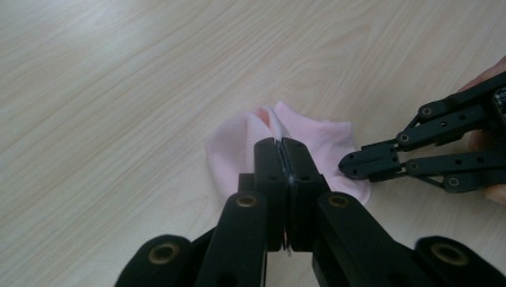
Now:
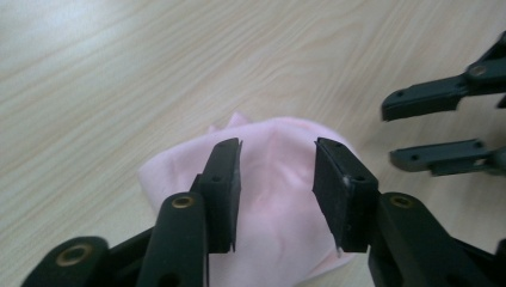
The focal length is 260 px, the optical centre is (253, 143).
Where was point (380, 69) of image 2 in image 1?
[383, 64]
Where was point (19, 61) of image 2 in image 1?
[112, 61]
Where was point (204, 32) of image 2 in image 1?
[243, 36]
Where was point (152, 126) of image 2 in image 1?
[209, 108]
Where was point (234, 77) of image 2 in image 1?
[267, 71]
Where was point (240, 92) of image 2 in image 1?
[272, 83]
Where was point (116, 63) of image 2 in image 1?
[179, 62]
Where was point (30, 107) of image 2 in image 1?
[124, 94]
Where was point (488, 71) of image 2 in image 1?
moved
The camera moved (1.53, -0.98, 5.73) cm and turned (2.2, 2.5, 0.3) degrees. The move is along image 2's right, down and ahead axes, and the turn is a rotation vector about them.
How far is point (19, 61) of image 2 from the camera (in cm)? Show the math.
Same point in image 1: (112, 61)
Lens distortion: small
Corrected for the turn = (112, 61) rotated by (-2.2, -2.5, -0.3) degrees = (98, 71)
Parallax in x = 98 − 19 = 79 px
Pixels from centre = 98 − 253 = -155 px
Depth = (focal length × move right − pixels from centre × move ahead) / parallax = (260 × 1.53 − (-155) × 5.73) / 79 = (397.8 − (-888.15)) / 79 = 1285.95 / 79 = 16.3 cm
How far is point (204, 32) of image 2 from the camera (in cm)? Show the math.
Same point in image 1: (243, 36)
Lens distortion: small
Corrected for the turn = (243, 36) rotated by (-2.2, -2.5, -0.3) degrees = (231, 47)
Parallax in x = 231 − 204 = 27 px
Pixels from centre = 231 − 253 = -22 px
Depth = (focal length × move right − pixels from centre × move ahead) / parallax = (260 × 1.53 − (-22) × 5.73) / 27 = (397.8 − (-126.06)) / 27 = 523.86 / 27 = 19.4 cm
